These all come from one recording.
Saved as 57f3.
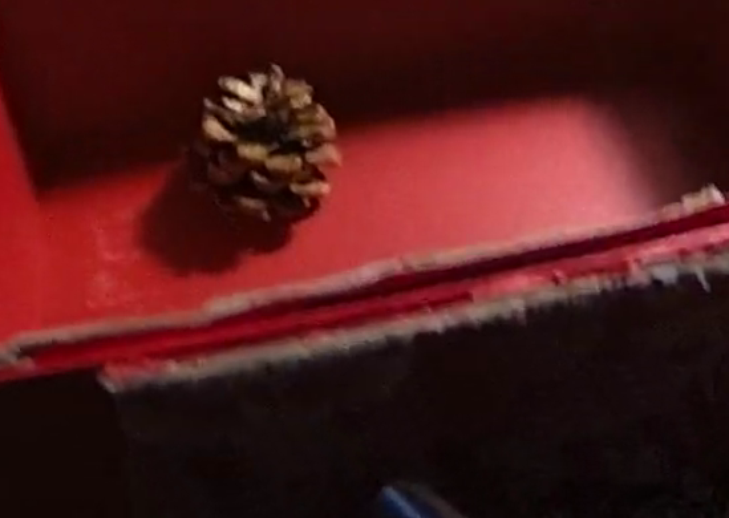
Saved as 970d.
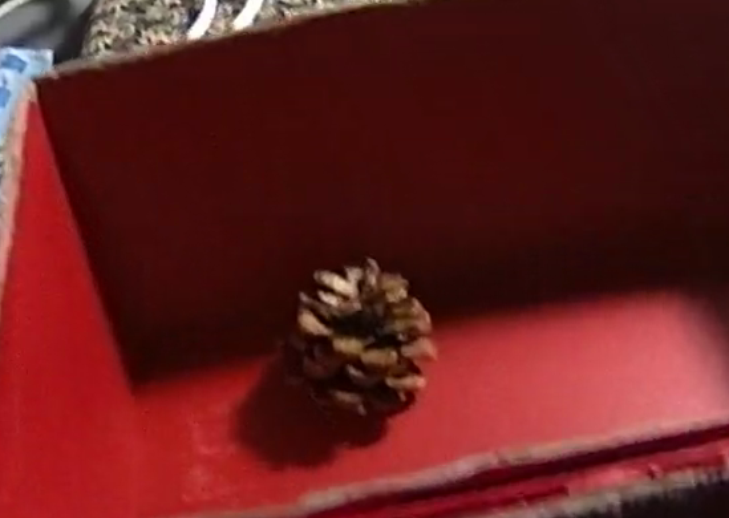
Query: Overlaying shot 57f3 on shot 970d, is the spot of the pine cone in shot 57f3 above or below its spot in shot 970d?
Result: above
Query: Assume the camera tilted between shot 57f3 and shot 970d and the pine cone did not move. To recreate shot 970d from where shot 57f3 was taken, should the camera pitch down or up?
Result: up
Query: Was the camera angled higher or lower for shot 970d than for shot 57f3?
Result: higher
